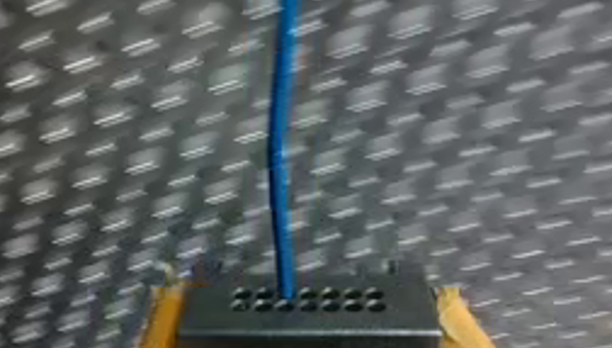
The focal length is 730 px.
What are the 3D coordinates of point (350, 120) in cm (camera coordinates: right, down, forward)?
(1.5, -1.8, 24.3)

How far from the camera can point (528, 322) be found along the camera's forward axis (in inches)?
11.65

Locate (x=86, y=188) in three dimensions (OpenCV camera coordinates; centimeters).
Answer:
(-7.7, 0.5, 25.4)

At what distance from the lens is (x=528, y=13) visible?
0.741ft

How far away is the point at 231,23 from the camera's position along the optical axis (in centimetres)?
22.4

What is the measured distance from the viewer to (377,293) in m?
0.13

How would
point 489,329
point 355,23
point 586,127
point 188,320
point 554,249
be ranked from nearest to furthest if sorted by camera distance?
point 188,320 → point 355,23 → point 586,127 → point 554,249 → point 489,329

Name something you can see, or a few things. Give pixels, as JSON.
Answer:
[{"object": "thin blue cable", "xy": [282, 118]}]

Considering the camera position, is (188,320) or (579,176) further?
(579,176)

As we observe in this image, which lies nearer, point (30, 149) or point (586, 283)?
point (30, 149)

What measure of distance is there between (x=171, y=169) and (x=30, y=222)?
0.185 feet

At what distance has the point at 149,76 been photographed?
0.761 ft

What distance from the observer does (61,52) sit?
0.743ft

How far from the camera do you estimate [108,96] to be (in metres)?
0.23

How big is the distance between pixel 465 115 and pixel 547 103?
2.7cm

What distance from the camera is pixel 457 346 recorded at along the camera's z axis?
12.7 centimetres

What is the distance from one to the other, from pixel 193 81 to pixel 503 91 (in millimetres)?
100

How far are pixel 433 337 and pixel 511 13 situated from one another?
0.14m
